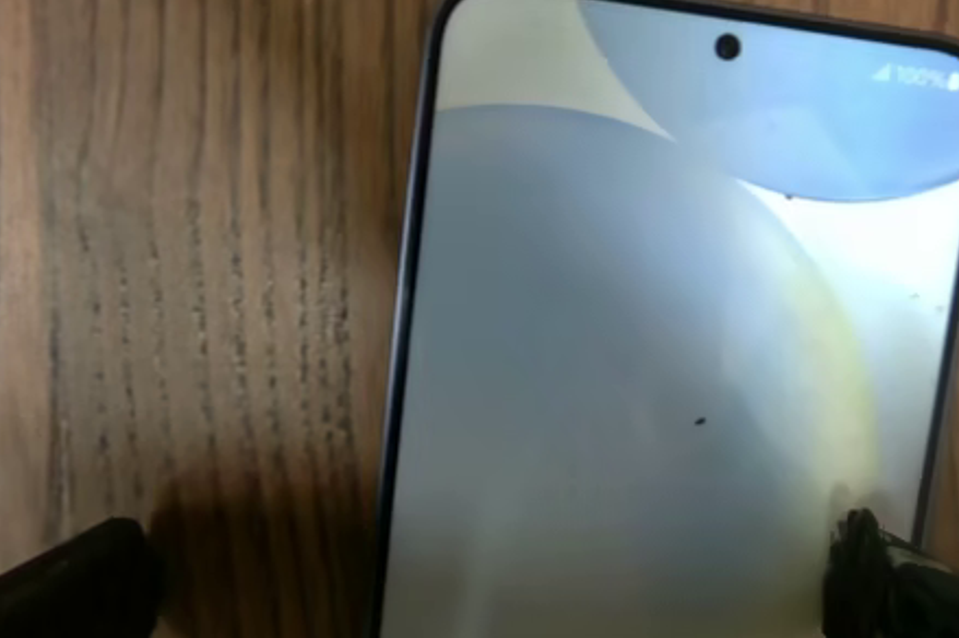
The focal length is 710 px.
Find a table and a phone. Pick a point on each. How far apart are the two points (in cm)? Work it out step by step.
Table: at (18, 245), depth ≈ 9.8 cm
Phone: at (676, 355), depth ≈ 10.4 cm
Gap across the image ≈ 9.4 cm
Depth gap = 10.4 - 9.8 = 0.6 cm
Total distance = √(gap across the image² + depth gap²) = √(9.4² + 0.6²) = 9.4 cm
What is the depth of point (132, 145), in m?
0.099
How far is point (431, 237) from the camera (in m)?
0.102
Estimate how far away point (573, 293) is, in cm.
10.3
